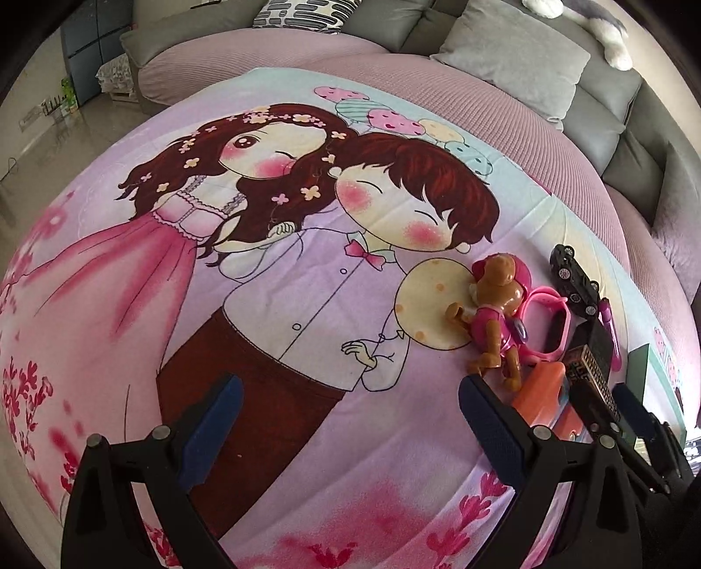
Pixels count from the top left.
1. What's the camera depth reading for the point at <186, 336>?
123 millimetres
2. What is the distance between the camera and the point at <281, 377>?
125 millimetres
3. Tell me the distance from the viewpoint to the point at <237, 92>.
230 millimetres
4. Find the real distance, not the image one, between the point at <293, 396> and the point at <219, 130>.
235 millimetres
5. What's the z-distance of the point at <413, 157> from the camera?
209 millimetres
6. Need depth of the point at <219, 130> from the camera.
191 millimetres
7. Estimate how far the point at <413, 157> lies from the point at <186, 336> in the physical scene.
221 millimetres
